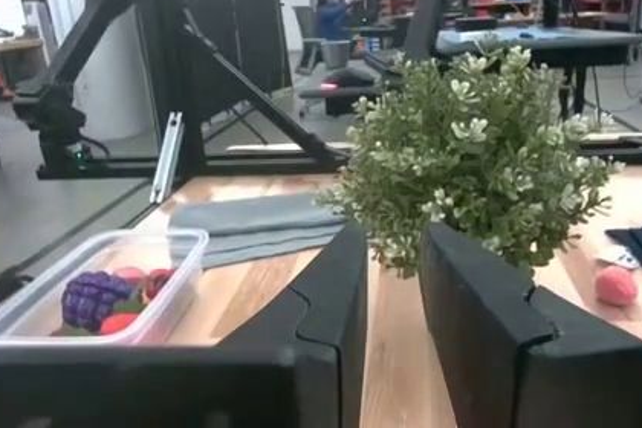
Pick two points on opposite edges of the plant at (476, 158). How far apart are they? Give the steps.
Physical size ≈ 15.9 cm
Edges: (377, 258), (559, 76)
Size in the image = √((559 - 377)² + (258 - 76)²) = 257 px
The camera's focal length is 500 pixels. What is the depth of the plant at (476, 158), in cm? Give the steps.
Depth = focal length · physical size / size in the image = 500 · 15.9 / 257 = 30.9 cm
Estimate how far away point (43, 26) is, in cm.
393.4
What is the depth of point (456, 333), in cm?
8.0
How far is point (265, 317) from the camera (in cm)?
6.6
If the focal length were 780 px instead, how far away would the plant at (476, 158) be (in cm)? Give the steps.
Depth = focal length · physical size / size in the image = 780 · 15.9 / 257 = 48.3 cm
